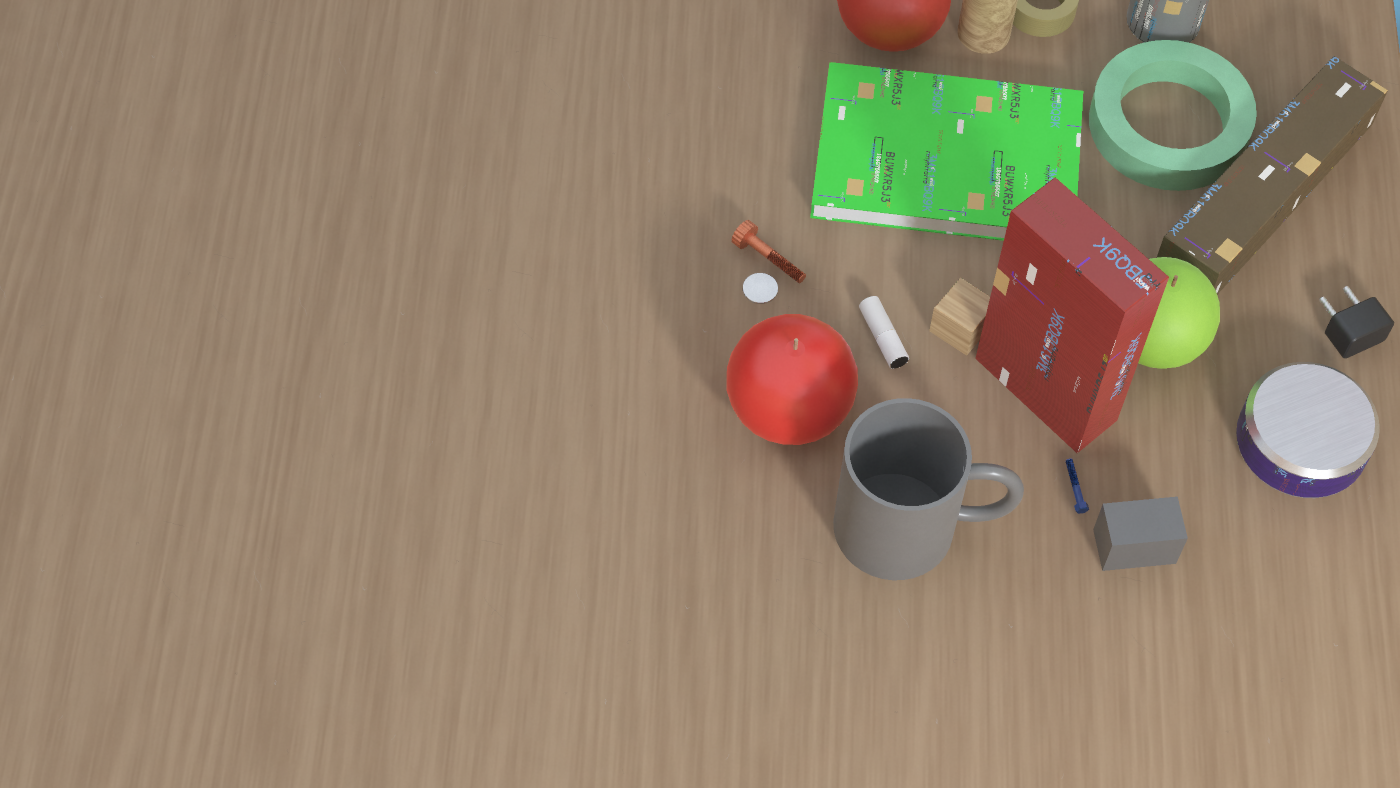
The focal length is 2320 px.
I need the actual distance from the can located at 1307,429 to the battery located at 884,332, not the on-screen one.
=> 28 centimeters.
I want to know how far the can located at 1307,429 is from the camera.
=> 146 centimeters.
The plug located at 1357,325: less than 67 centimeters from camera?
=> No.
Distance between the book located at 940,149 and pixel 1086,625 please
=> 36 centimeters.
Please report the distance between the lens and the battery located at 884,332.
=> 152 centimeters.
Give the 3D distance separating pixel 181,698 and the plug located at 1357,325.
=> 79 centimeters.
